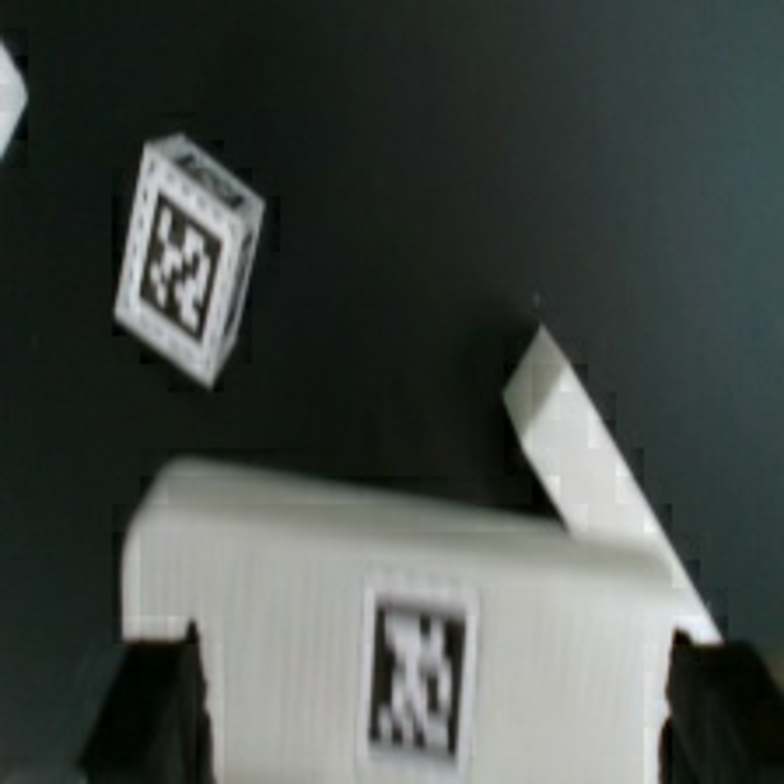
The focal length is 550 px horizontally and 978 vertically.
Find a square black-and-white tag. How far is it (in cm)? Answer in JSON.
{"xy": [418, 638], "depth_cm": 11.8}
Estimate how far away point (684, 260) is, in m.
0.201
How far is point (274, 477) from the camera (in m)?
0.209
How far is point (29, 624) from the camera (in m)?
0.215
